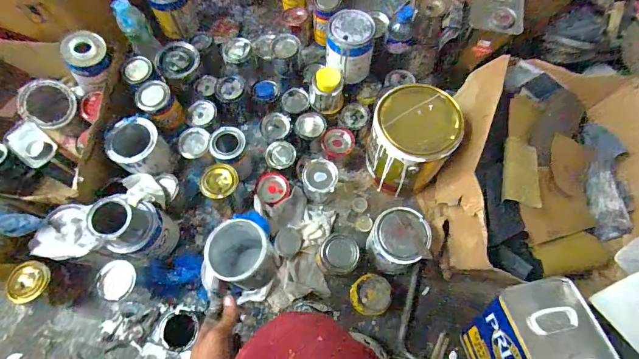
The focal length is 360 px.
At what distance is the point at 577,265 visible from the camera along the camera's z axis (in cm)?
69.1

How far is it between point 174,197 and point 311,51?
20.37 inches

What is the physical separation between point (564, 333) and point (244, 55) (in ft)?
2.637

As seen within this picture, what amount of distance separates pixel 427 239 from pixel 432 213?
133mm

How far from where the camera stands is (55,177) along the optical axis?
69.4 cm

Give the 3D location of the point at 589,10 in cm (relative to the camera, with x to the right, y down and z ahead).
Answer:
(59.5, -37.3, 78.5)

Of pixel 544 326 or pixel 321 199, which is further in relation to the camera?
pixel 321 199

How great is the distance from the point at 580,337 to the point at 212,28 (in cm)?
102.3

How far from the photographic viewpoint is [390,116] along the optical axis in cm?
66.1

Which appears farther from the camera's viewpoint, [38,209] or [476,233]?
[38,209]

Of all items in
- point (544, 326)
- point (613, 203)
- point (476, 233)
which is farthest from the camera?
point (613, 203)

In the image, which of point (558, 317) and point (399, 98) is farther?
point (399, 98)

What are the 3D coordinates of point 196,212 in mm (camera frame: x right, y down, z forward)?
(-276, 73, 800)

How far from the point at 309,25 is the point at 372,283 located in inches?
26.36

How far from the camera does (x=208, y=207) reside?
2.659ft

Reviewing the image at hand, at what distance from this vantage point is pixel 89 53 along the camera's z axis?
2.383ft

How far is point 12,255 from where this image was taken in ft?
2.097

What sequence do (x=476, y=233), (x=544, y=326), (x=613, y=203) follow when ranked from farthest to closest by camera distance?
(x=613, y=203) > (x=476, y=233) > (x=544, y=326)

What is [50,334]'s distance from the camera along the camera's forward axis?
72.4cm

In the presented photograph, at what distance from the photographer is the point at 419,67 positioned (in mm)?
852

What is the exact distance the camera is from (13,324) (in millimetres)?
718

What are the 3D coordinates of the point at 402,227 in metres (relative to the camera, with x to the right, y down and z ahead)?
(0.155, 0.089, 0.663)

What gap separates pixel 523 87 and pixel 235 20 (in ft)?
2.486
